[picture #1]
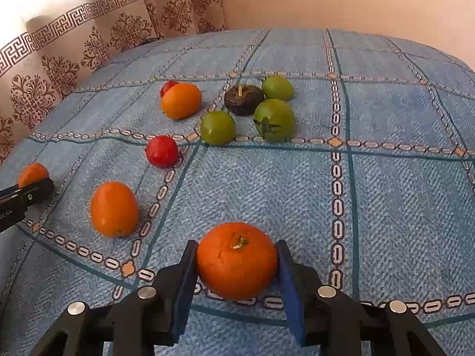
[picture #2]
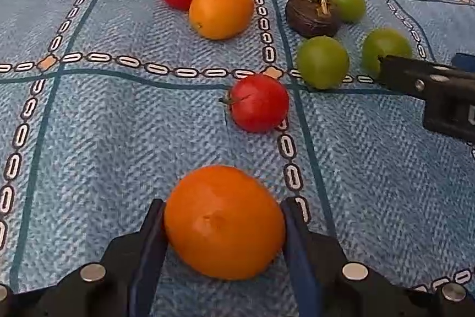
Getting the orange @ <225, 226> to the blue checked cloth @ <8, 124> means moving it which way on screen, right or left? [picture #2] left
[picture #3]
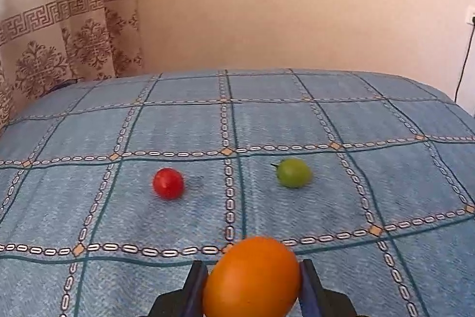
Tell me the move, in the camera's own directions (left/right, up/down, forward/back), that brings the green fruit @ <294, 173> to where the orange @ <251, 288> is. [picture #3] 3.9 centimeters to the left, 5.1 centimeters down and 16.9 centimeters back
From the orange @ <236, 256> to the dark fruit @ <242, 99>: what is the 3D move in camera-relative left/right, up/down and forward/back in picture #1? 0.7 centimeters to the right, 10.9 centimeters up and 11.7 centimeters forward
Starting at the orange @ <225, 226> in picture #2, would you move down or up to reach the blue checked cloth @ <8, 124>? up
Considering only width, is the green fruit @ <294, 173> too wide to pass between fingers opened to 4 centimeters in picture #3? no
